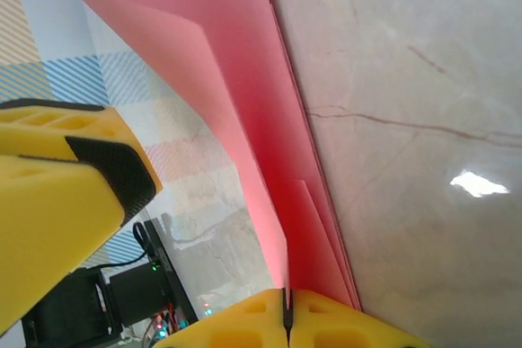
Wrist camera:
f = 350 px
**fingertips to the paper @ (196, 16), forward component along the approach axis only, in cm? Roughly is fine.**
2

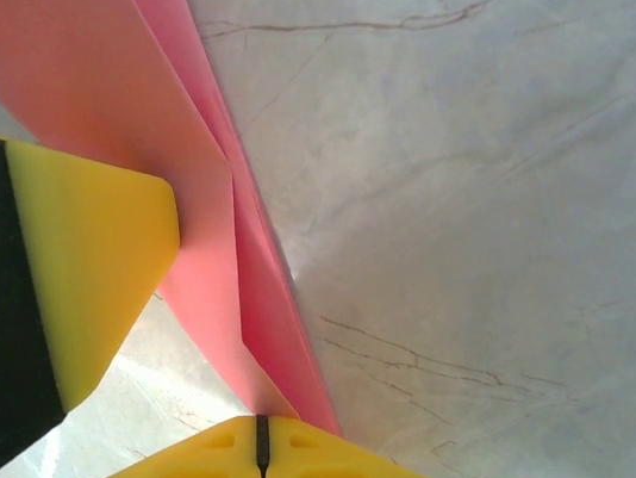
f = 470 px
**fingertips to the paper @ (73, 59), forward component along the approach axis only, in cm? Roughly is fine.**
3

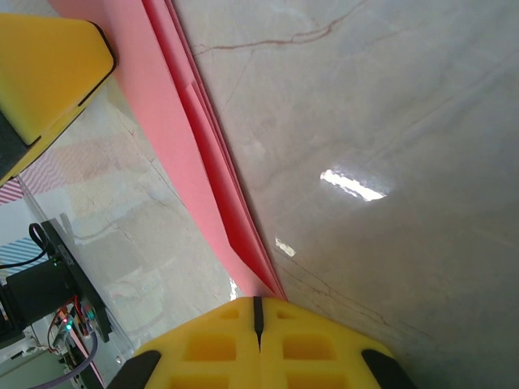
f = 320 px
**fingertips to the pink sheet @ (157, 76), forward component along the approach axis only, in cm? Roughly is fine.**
3

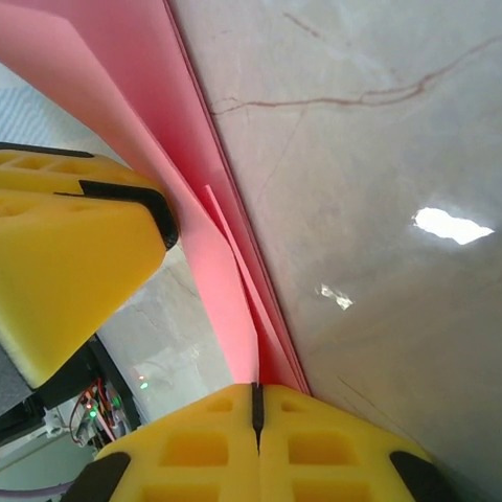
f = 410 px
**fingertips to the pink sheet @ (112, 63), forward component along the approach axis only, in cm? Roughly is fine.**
2

